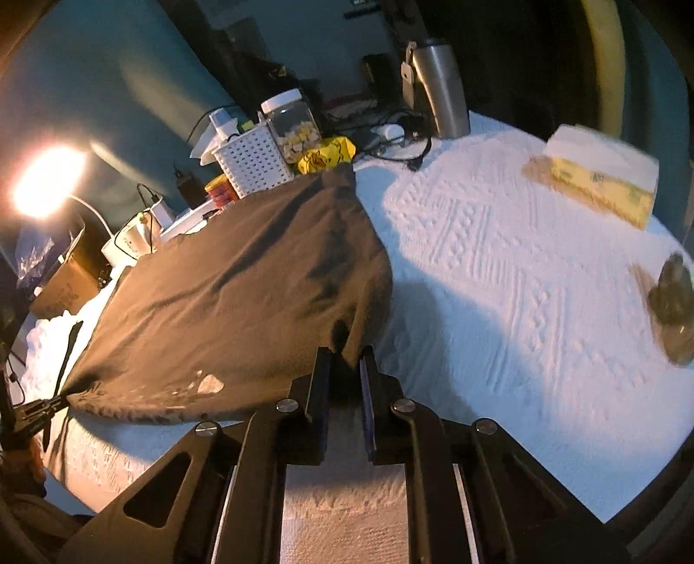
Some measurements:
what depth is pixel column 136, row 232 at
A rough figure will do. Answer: Approximately 44 centimetres.
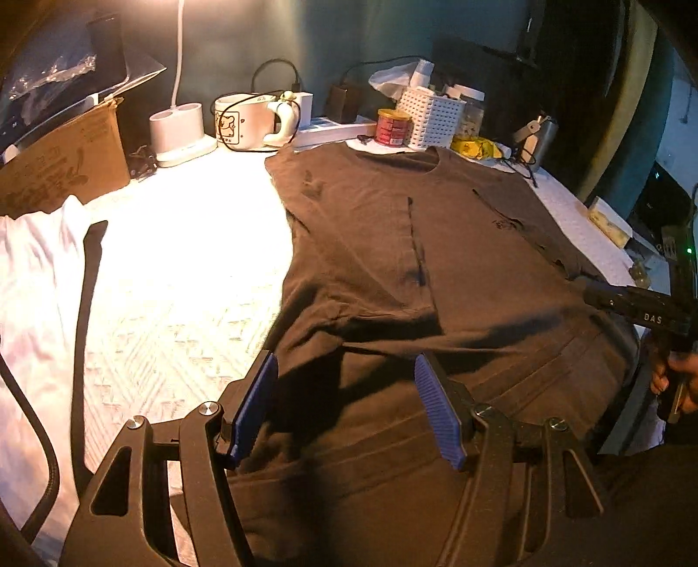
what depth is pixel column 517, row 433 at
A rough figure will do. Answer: Approximately 6 centimetres.
